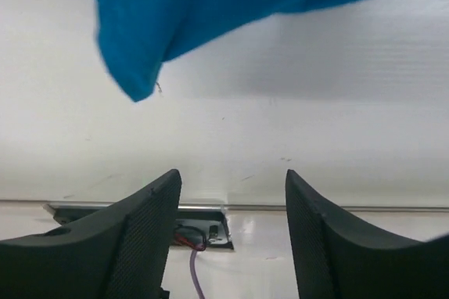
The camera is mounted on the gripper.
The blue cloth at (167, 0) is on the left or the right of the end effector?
left
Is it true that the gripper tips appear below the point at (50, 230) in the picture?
no
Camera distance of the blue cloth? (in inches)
around 5.9 inches
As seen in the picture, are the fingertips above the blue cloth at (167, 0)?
no
